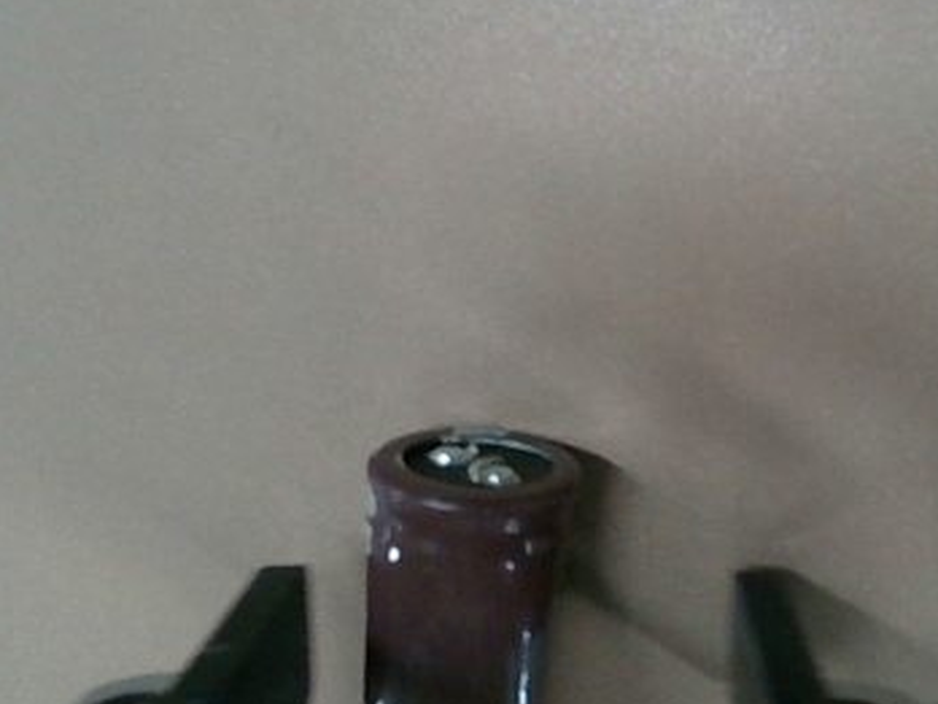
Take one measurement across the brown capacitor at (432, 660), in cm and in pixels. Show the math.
Actual size ≈ 2.5 cm
Opposite edges: (365, 658), (548, 664)
Size in the image = √((548 - 365)² + (664 - 658)²) = 183 px
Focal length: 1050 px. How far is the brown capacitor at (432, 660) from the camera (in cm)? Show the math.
Depth = focal length · actual size / size in the image = 1050 · 2.5 / 183 = 14.3 cm
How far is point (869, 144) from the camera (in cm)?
14.1
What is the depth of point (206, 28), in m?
0.16
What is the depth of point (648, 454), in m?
0.15
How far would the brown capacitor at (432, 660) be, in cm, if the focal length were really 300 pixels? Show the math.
Depth = focal length · actual size / size in the image = 300 · 2.5 / 183 = 4.1 cm
